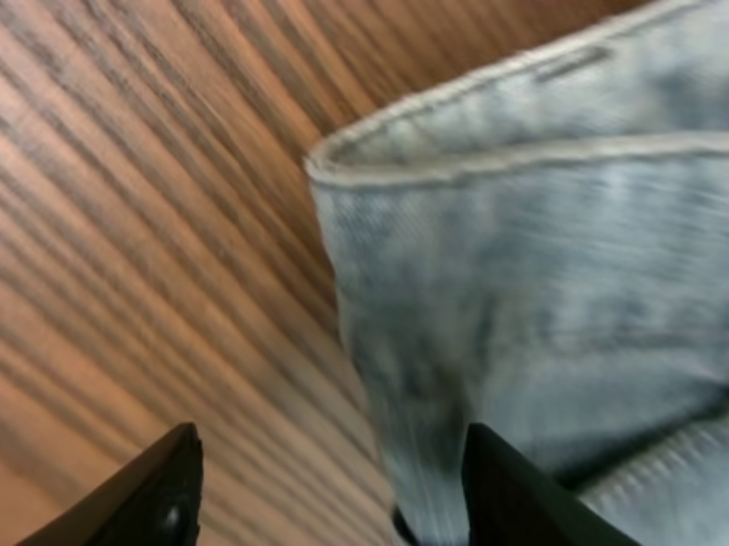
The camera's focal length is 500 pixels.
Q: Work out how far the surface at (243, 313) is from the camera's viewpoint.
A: Depth: 10.2 cm.
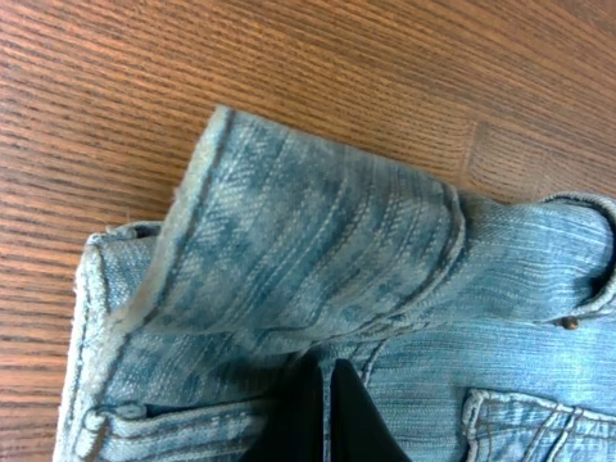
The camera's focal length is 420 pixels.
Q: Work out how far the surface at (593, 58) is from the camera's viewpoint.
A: Depth: 15.2 cm.
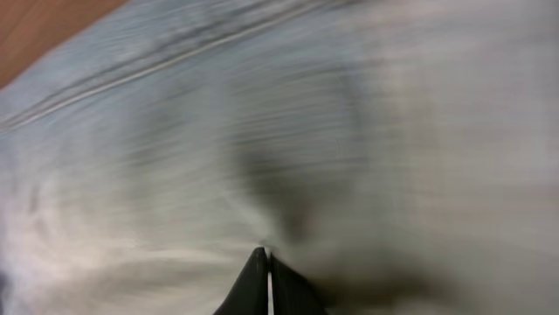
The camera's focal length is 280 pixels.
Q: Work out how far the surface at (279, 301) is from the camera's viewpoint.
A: Depth: 6.2 cm.
